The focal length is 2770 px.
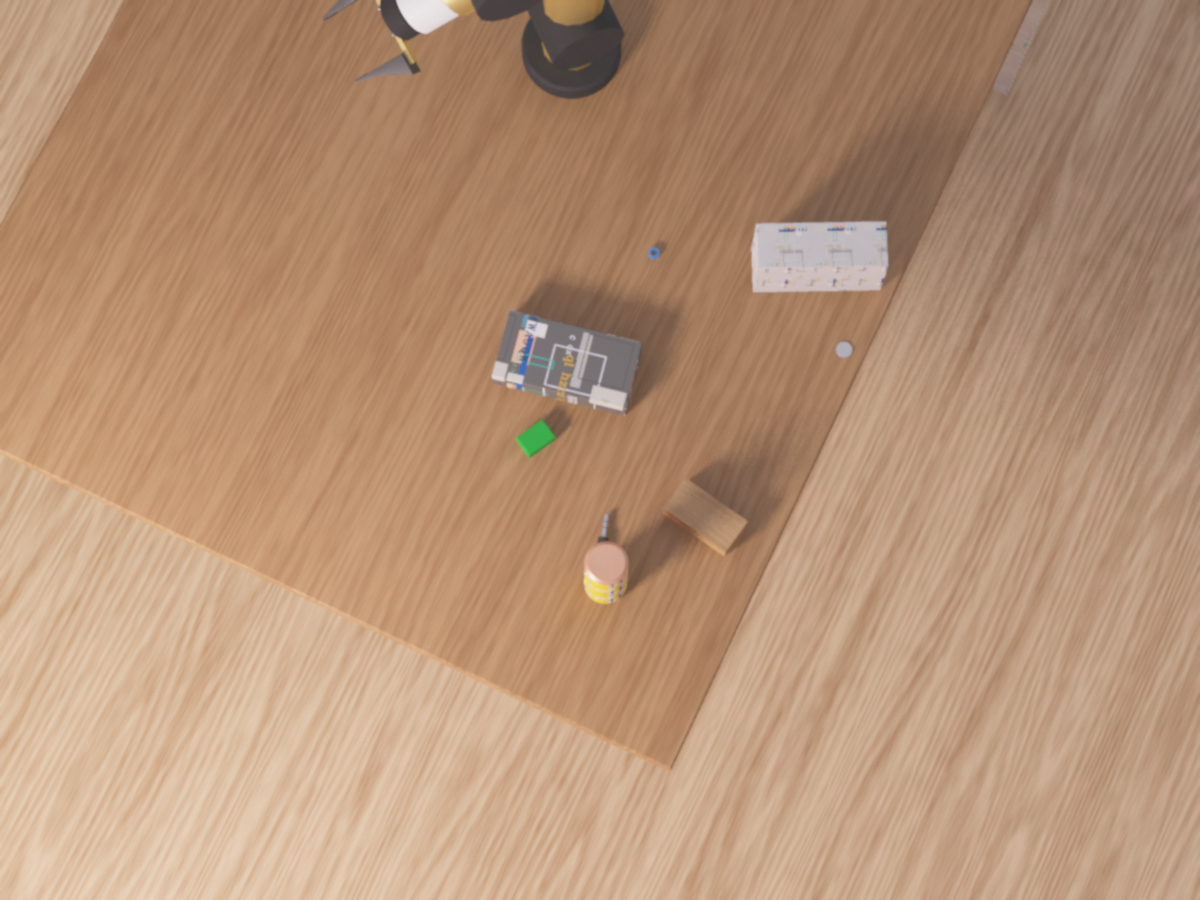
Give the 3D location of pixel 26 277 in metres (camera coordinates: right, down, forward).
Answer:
(-0.732, -0.220, 3.532)

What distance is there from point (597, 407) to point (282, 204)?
0.487 metres

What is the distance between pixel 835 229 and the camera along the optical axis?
344.6cm

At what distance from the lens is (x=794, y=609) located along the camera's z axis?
13.893 feet

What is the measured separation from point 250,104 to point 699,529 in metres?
0.810

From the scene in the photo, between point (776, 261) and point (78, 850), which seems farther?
point (78, 850)

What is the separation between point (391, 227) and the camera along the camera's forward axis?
3.551 m

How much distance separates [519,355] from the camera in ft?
11.395

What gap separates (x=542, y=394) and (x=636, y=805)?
91.1 centimetres

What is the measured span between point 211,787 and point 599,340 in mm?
1109

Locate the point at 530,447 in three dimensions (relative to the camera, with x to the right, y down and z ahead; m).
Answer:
(-0.087, -0.003, 3.465)

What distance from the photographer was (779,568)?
13.941 ft

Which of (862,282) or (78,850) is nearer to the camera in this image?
(862,282)

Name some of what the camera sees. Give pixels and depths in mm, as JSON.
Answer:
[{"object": "box", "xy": [819, 256], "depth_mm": 3438}]

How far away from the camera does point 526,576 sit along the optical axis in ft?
11.306

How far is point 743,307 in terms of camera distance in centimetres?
352.9

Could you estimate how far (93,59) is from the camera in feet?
11.817
